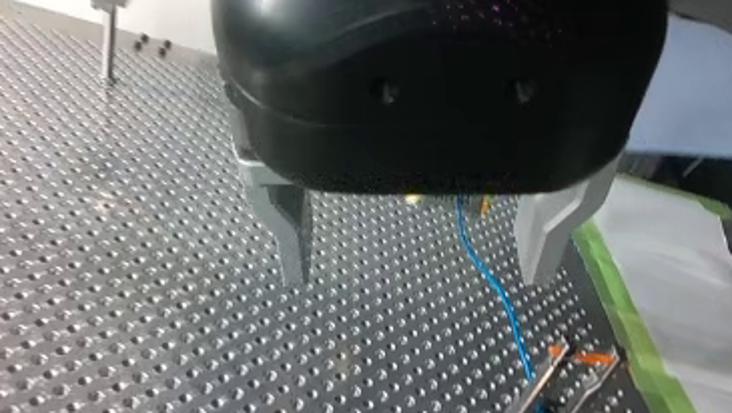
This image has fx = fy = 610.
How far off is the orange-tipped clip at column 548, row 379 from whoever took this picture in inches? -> 10.4 inches
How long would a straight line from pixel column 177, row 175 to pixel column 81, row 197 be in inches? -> 3.6 inches
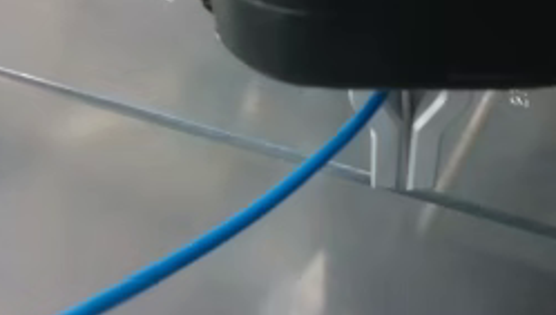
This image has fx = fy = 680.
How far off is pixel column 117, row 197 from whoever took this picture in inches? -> 6.4 inches
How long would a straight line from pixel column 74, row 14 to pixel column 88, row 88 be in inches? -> 1.2 inches
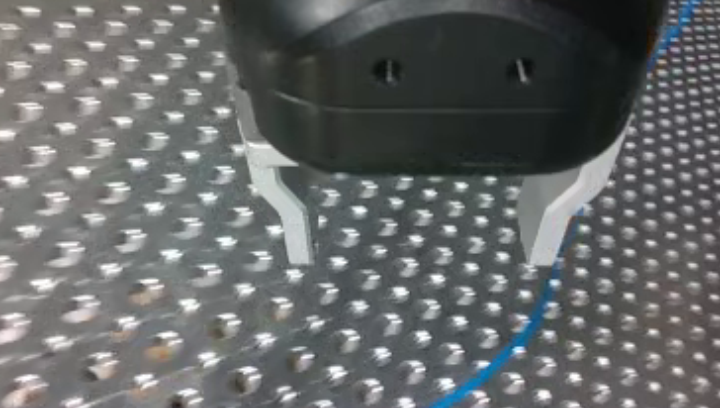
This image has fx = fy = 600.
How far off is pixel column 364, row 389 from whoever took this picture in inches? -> 8.4 inches
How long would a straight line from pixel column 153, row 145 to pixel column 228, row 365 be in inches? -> 3.5 inches
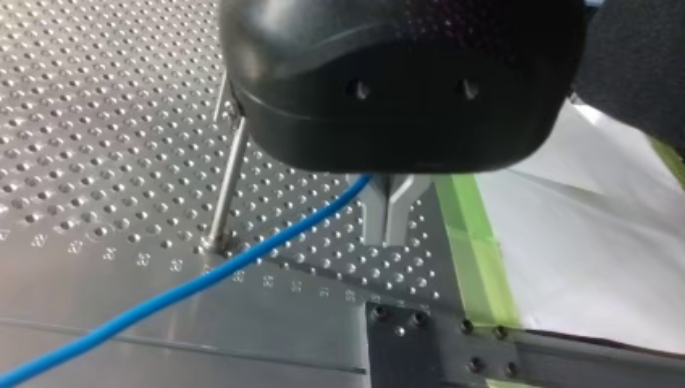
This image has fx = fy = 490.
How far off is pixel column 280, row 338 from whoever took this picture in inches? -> 12.1 inches
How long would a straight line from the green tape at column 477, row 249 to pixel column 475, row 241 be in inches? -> 0.4 inches
